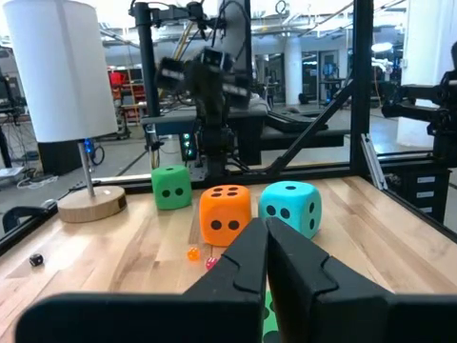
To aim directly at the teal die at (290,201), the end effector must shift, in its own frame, down.
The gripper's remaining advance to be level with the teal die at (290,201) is 33 cm.
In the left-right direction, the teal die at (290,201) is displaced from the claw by 7 cm right.
